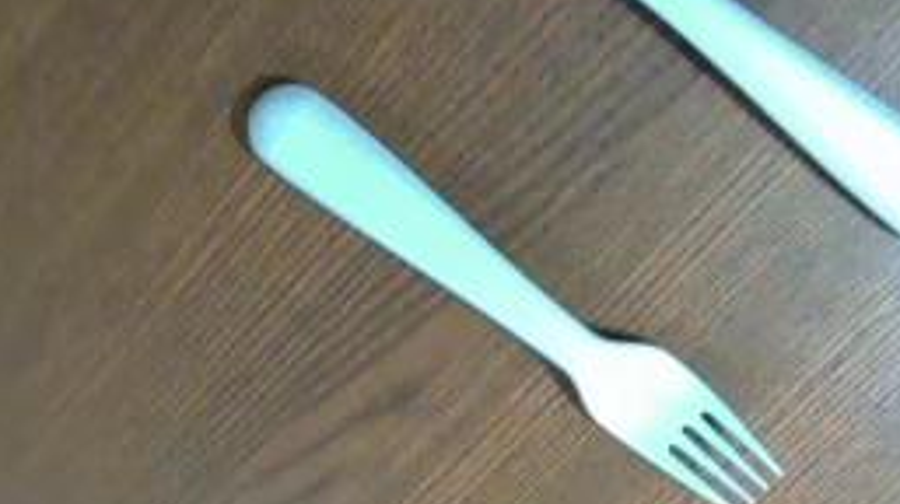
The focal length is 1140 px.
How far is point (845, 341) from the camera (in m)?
0.290
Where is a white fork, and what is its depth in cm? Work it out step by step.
Pixel: (642, 390)
Edge pixels: (252, 105), (766, 487)
Size in the image = √((766 − 252)² + (487 − 105)²) = 640 px
Physical size ≈ 16.9 cm
Distance from the camera = focal length × physical size / size in the image = 1140 × 16.9 / 640 = 30.1 cm
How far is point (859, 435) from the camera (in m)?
0.296
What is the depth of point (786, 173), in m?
0.280
